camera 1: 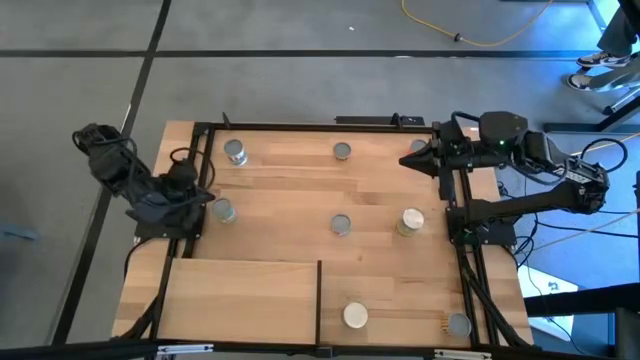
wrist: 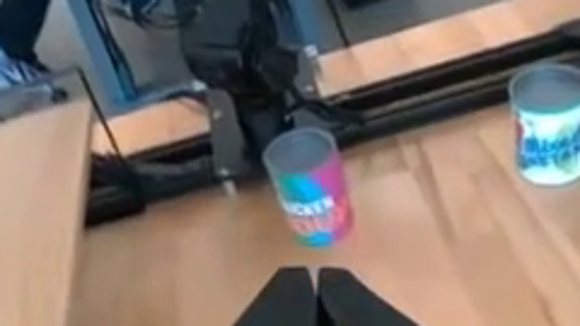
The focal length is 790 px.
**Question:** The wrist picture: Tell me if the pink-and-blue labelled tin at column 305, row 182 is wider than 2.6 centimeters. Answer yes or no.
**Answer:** Yes

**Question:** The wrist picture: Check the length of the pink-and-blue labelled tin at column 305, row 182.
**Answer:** I'd guess 10.6 centimeters.

